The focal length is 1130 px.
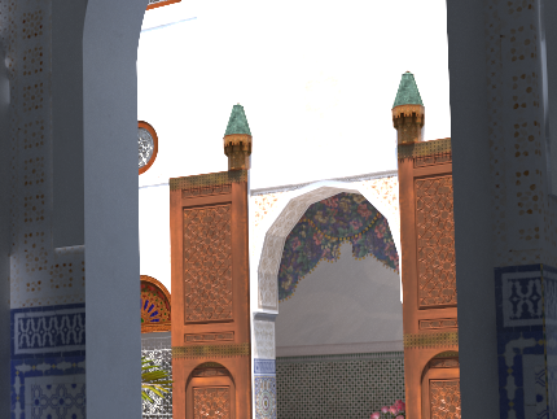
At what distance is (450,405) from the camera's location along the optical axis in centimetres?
648

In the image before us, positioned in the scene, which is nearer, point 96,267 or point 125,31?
point 96,267

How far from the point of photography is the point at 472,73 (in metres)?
1.66

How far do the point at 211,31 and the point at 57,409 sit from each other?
5929 millimetres

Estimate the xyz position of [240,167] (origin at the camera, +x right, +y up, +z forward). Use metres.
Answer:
(-0.25, 0.26, 7.41)

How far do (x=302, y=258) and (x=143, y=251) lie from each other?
1.14 m

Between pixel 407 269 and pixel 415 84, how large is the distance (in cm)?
111

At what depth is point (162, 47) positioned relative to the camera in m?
7.98

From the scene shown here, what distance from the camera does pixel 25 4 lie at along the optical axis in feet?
7.28

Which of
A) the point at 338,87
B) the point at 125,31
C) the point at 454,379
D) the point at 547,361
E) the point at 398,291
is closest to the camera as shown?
the point at 547,361

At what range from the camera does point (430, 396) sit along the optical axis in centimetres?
655

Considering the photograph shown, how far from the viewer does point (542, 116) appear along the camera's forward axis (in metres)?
1.69

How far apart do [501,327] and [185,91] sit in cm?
633

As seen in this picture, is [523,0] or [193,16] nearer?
[523,0]

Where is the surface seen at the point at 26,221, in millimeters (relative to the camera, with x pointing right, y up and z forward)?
(-478, -23, 2148)

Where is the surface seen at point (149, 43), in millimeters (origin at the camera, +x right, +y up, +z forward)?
(-903, 1149, 8040)

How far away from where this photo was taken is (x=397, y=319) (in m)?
9.30

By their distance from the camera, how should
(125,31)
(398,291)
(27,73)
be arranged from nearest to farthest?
(125,31) → (27,73) → (398,291)

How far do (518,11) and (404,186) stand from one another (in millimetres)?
5121

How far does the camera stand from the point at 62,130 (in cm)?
212

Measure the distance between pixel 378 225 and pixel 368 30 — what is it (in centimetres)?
120

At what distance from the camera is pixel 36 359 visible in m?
2.09

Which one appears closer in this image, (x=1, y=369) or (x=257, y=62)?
(x=1, y=369)
